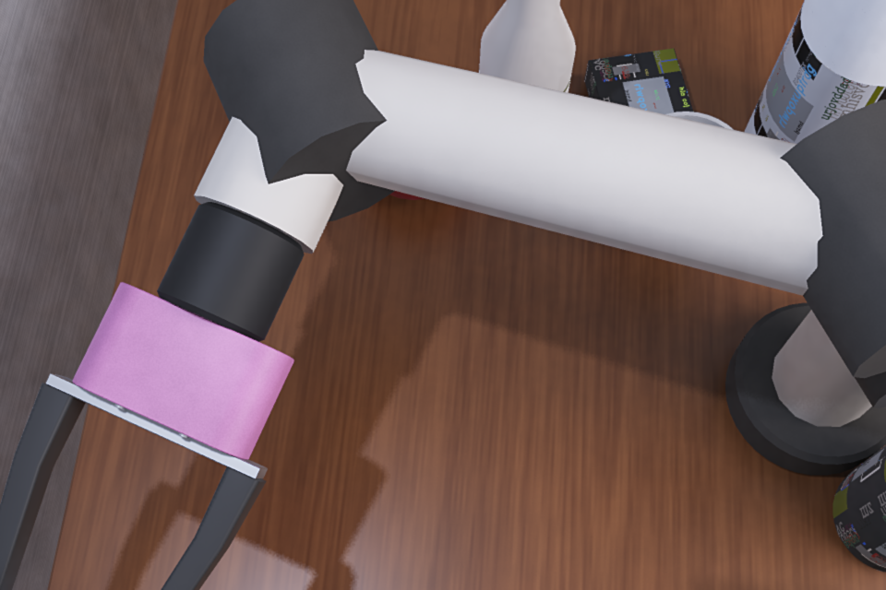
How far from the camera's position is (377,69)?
1.799ft

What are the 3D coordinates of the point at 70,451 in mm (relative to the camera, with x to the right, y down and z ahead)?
(-396, 166, 1218)

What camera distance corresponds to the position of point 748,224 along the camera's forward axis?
0.495 metres

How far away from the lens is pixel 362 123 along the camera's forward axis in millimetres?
533

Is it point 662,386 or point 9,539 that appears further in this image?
point 662,386

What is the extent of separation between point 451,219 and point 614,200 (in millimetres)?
325

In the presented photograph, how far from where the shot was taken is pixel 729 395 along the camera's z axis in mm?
763

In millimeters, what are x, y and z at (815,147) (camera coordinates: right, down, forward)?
(159, -63, 488)

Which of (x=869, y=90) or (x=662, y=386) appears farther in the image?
(x=662, y=386)

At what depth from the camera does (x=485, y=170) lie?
0.530 meters

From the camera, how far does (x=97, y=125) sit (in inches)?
48.06

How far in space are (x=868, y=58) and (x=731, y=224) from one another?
9.50 inches

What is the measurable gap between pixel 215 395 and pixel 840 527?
41.7 cm

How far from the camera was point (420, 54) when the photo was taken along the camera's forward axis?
88.8 centimetres

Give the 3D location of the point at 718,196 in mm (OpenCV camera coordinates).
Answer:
(120, -43, 498)

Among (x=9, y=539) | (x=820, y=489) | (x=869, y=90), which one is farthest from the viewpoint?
(x=820, y=489)

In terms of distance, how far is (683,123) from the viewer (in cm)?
51.9

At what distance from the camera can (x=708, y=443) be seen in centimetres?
76.3

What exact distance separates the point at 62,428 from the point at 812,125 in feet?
1.641

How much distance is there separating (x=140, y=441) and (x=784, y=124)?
480 millimetres

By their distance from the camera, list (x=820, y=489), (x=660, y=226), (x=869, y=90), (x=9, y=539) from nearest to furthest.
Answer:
1. (x=660, y=226)
2. (x=9, y=539)
3. (x=869, y=90)
4. (x=820, y=489)
